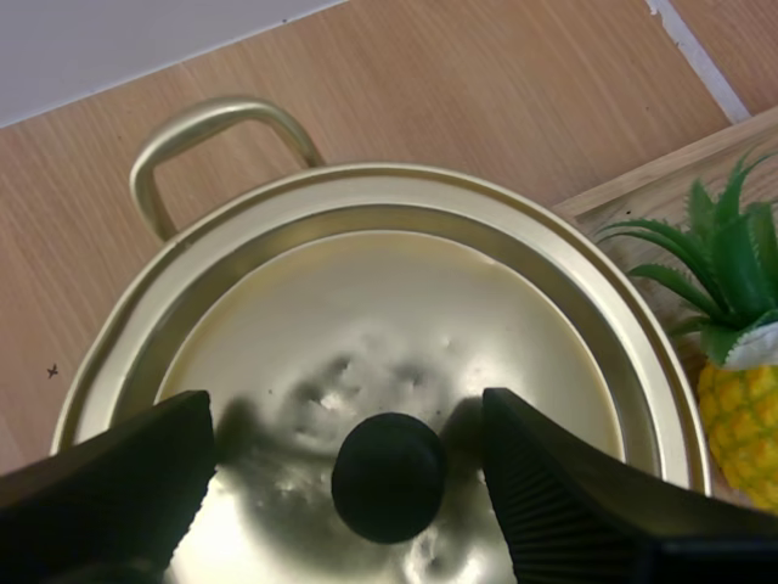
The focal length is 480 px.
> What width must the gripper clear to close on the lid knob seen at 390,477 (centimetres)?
2.6 cm
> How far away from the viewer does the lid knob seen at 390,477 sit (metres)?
0.107 m
